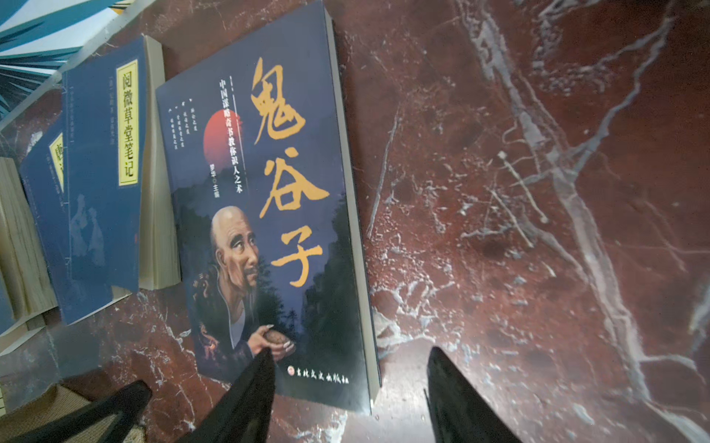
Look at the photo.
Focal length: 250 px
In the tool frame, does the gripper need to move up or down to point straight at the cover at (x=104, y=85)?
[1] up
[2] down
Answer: [1]
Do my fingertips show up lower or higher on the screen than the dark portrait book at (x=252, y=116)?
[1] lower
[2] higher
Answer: [1]
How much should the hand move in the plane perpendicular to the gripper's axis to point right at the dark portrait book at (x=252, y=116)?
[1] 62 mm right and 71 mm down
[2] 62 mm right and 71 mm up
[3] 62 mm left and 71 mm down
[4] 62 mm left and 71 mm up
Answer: [4]
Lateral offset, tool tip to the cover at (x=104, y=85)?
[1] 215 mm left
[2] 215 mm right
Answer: [1]
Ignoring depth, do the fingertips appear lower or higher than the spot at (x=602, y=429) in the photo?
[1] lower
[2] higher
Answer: [2]
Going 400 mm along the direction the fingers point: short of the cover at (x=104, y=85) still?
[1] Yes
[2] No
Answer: [2]
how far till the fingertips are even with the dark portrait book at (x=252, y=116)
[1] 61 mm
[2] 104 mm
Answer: [2]
